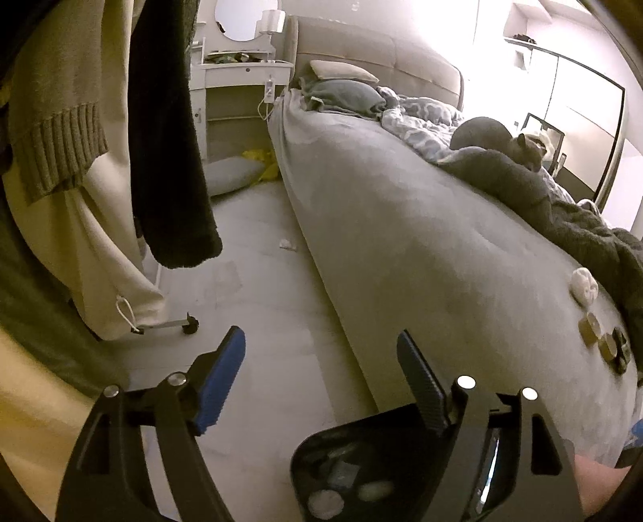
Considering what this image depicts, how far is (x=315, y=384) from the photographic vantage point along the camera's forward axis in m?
0.542

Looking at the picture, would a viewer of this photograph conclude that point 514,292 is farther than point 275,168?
No

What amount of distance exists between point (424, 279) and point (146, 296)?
39.2cm

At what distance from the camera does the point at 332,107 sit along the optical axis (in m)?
0.896

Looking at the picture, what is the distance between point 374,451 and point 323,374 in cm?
23.2

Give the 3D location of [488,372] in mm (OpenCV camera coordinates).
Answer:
(190, 121, 212)

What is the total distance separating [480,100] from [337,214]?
2.346 metres

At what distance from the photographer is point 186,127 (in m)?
0.262

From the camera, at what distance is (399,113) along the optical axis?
87.9cm

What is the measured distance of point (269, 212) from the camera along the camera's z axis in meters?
1.041

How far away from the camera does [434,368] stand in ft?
0.269

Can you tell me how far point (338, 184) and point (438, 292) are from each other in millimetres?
373

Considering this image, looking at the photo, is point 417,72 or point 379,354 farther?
point 417,72

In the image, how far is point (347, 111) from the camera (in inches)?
35.74

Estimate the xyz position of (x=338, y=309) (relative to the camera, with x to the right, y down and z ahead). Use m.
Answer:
(0.046, 0.106, 0.585)

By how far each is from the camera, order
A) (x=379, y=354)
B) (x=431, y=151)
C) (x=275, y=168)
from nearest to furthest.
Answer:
1. (x=379, y=354)
2. (x=431, y=151)
3. (x=275, y=168)

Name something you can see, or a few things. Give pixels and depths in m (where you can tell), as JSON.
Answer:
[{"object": "grey bed", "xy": [402, 225], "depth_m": 0.375}, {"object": "white crumpled wad", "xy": [585, 286]}, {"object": "wheeled rack", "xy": [189, 323], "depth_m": 0.558}, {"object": "grey cat", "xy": [498, 139], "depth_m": 0.463}, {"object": "white vanity", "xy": [241, 72], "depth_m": 0.979}]

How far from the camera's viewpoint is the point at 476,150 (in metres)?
0.420
